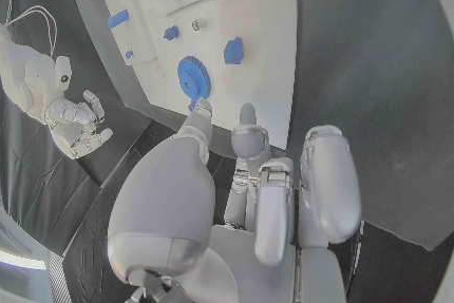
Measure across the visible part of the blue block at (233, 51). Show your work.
True size ≈ 2.0 cm
Edges: (233, 39), (233, 63)
Apparent size = 63 - 39 = 24 px
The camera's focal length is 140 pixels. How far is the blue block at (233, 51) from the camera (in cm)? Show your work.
Distance = focal length · true size / apparent size = 140 · 2.0 / 24 = 11.7 cm
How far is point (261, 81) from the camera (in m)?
0.148
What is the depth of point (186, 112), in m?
0.285
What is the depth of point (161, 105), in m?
0.342
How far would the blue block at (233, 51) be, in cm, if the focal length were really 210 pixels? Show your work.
Distance = focal length · true size / apparent size = 210 · 2.0 / 24 = 17.5 cm
